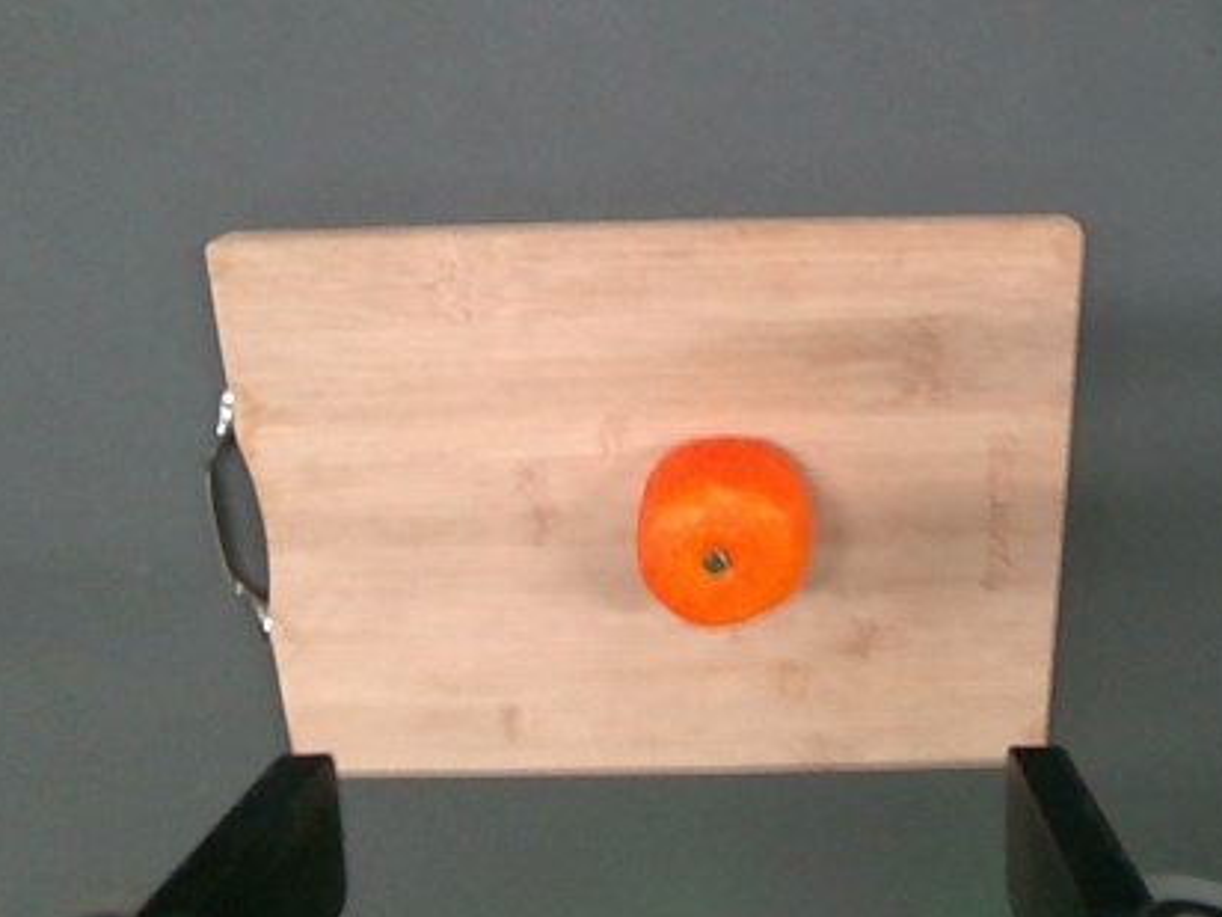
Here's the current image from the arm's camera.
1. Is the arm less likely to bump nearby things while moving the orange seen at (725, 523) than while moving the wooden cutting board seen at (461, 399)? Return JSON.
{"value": "yes"}
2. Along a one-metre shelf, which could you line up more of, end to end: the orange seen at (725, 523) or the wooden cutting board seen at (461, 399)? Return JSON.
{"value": "the orange"}
